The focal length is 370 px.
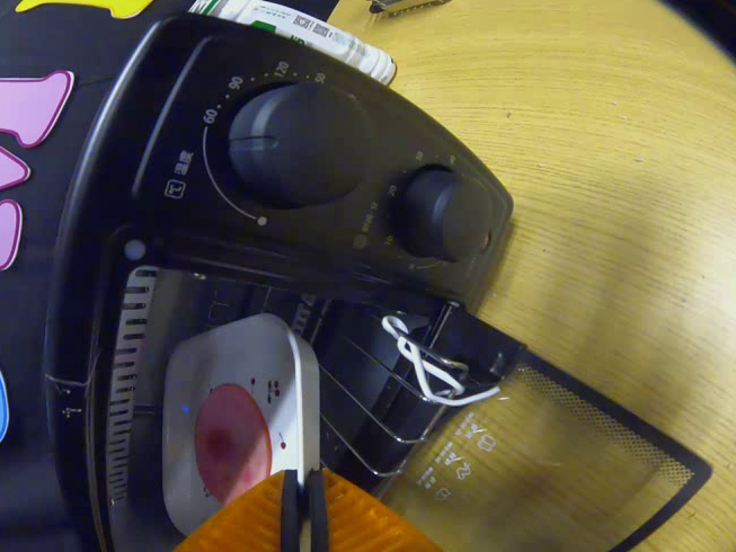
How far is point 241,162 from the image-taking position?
78mm

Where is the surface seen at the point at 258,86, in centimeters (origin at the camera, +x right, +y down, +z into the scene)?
(-2.4, -5.5, 7.8)

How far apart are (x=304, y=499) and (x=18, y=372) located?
0.613 m

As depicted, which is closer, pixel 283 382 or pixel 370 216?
pixel 370 216

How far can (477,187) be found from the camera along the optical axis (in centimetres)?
12.1

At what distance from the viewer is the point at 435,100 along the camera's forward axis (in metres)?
0.262

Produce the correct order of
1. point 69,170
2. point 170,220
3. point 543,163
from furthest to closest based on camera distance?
point 69,170
point 543,163
point 170,220

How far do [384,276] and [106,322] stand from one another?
8.8 cm

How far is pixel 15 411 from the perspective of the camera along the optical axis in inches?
14.56

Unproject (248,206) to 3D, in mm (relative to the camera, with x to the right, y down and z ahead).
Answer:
(-28, -20, 86)

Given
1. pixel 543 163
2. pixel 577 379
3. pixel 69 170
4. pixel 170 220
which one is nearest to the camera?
pixel 170 220

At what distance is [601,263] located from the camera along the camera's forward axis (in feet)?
0.520

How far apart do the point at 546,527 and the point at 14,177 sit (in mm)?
729

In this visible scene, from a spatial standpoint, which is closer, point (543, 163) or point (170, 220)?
point (170, 220)

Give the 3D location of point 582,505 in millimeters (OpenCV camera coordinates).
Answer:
(110, 116, 120)

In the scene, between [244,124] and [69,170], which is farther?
[69,170]

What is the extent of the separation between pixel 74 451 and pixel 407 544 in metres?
0.104

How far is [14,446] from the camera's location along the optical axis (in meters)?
0.356

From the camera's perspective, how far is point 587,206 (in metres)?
0.168

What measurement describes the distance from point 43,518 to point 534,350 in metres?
0.891

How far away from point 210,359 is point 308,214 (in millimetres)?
153

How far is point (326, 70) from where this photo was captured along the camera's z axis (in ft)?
0.287

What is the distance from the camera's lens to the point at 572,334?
16.3cm
